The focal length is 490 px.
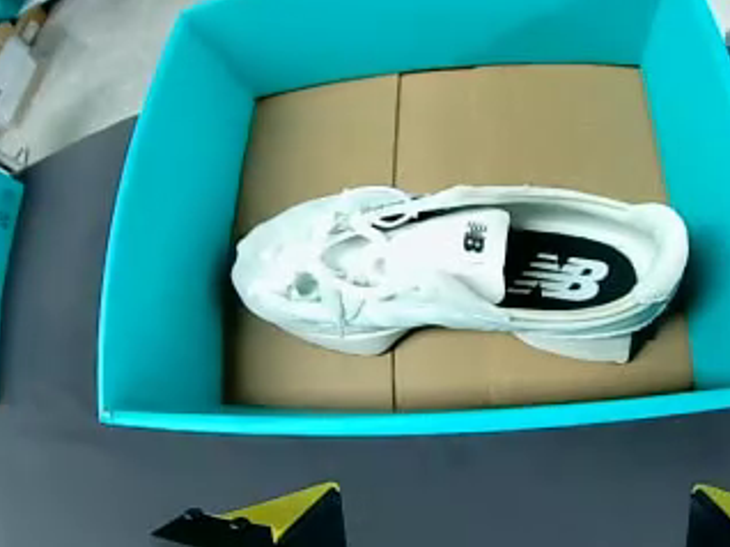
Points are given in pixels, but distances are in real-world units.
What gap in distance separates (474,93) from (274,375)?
0.28 metres

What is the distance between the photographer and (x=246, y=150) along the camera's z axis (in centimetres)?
43.1

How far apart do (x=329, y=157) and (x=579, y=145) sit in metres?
0.20

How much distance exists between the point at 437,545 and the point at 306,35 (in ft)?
1.30

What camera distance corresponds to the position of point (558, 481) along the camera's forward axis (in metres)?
0.28

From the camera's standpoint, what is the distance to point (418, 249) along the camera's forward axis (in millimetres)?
254

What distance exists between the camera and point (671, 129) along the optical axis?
285 millimetres

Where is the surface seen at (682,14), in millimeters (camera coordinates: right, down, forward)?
(188, -178, 231)

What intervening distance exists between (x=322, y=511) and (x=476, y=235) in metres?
0.17

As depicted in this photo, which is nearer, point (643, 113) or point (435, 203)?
point (435, 203)

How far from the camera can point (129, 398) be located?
27.0 centimetres

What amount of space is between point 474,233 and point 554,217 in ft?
0.20

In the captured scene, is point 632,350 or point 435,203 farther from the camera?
point 632,350

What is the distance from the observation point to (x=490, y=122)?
364mm

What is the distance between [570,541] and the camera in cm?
27.1

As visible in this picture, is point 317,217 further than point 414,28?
No

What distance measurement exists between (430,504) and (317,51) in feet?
1.19

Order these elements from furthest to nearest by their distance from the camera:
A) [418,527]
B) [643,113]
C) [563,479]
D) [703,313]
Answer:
[643,113] → [418,527] → [563,479] → [703,313]

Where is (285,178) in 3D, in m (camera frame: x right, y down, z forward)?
(-0.071, -0.081, 0.408)

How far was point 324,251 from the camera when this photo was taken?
27.6cm

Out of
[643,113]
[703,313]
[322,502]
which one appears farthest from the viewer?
[643,113]

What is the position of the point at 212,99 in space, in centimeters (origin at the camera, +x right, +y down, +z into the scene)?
(-13.7, -14.3, 37.8)

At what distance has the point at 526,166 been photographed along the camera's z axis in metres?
0.34
